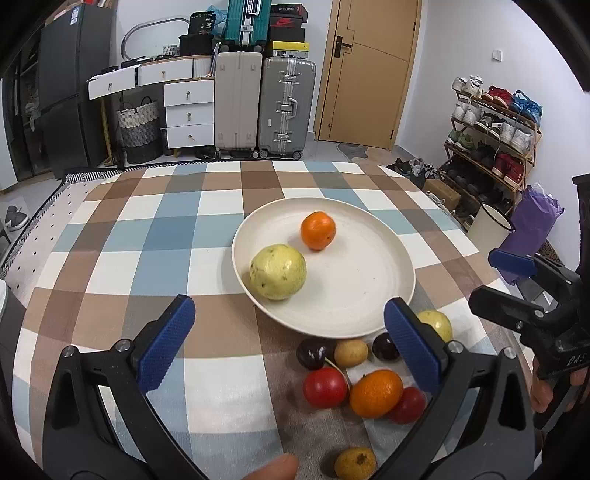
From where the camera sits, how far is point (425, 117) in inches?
83.02

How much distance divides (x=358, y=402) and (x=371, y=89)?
9.545 feet

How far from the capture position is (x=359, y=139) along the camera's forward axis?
2634 millimetres

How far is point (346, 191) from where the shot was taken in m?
0.407

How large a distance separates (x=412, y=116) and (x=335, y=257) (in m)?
3.014

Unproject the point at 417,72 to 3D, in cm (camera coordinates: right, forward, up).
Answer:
(165.5, 203.2, 205.8)

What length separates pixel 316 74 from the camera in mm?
2005

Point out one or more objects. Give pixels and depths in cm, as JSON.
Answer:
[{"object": "desk", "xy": [111, 236], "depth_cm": 25.6}, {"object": "plate", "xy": [391, 259], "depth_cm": 26.4}]

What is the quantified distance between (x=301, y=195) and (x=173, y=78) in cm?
165.1

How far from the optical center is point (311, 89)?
147.3cm

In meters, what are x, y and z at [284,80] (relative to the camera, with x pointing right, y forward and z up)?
(-0.033, 1.399, 1.106)

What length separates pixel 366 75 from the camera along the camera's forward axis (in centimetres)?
206.0

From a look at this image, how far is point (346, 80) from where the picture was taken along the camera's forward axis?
2.087m

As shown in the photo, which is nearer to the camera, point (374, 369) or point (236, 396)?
point (236, 396)

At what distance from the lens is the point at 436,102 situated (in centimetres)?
185.7

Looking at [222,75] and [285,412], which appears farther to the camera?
[222,75]

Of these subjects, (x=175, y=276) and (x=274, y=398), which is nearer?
(x=274, y=398)

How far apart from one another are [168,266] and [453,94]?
2710 mm
